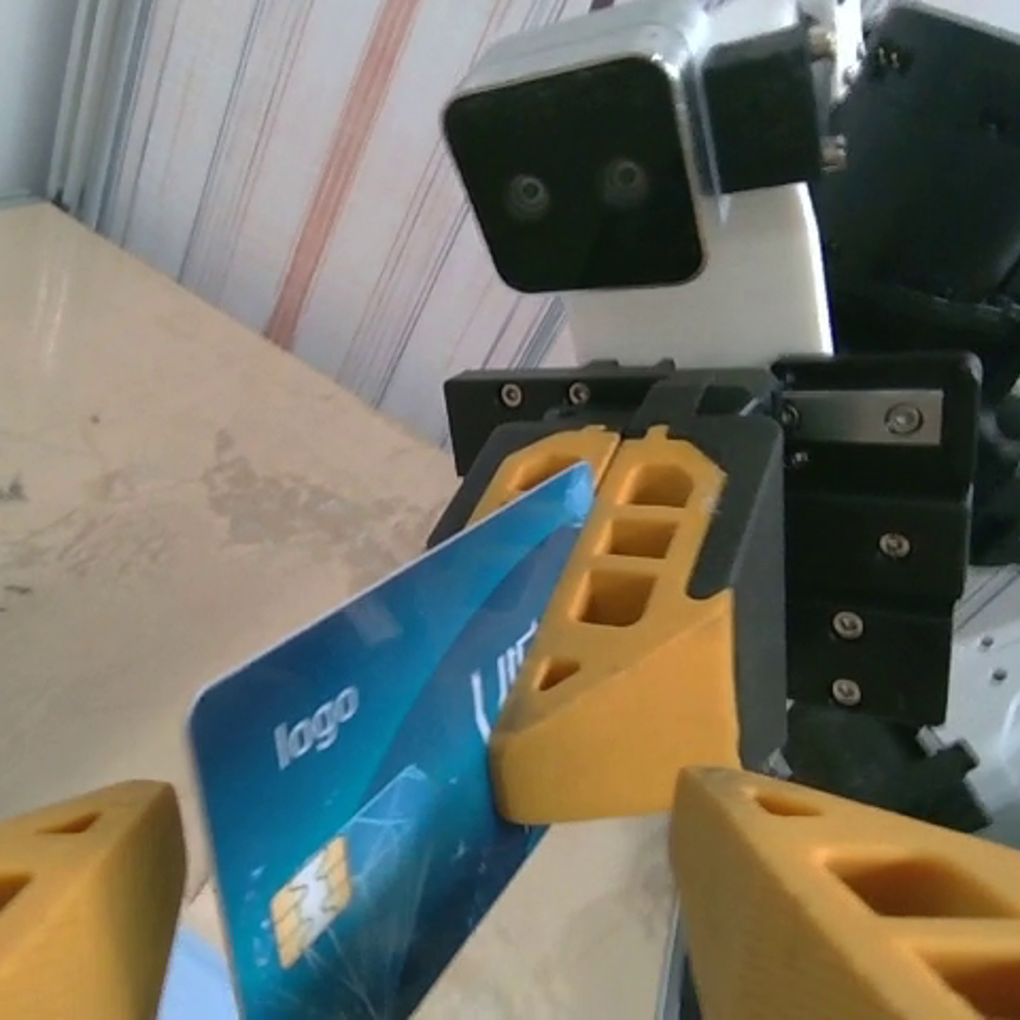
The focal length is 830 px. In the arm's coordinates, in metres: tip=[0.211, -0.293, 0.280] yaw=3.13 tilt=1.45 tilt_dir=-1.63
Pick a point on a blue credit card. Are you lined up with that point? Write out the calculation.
Blue credit card: at (379, 787)
Going straight down, the gripper lands at: (410, 819)
Gap right in the image: about -0.005 m
Gap up in the image: about 0.001 m
Image right, in the arm's axes = (cos(yaw), sin(yaw)) = (cos(3.13), sin(3.13)) = (-1.000, 0.012)
Image up, in the arm's axes = (-sin(yaw), cos(yaw)) = (-0.012, -1.000)
Move = gap right * image right + gap up * image up = -0.005 * (-1.000, 0.012) + 0.001 * (-0.012, -1.000) = (0.005, -0.001) m
New position = tip + move = (0.211, -0.293) + (0.005, -0.001) = (0.216, -0.294) m
Length of the move = sqrt(0.005^2 + (-0.001)^2) = 0.005 m
Lined up (within 0.02 m)? 0.005 < 0.02, so yes
